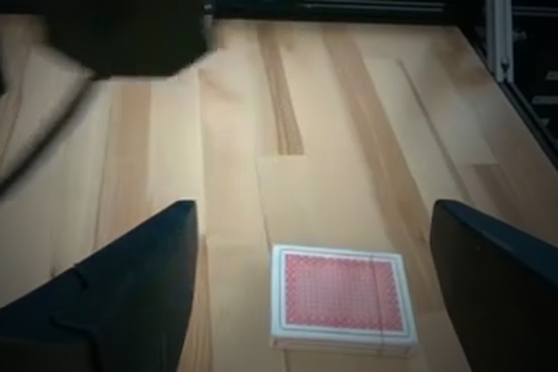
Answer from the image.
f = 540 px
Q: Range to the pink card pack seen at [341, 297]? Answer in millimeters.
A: Roughly 346 mm.
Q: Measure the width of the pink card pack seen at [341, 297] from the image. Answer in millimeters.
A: Close to 63 mm.
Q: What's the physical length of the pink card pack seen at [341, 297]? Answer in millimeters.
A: My estimate is 91 mm.
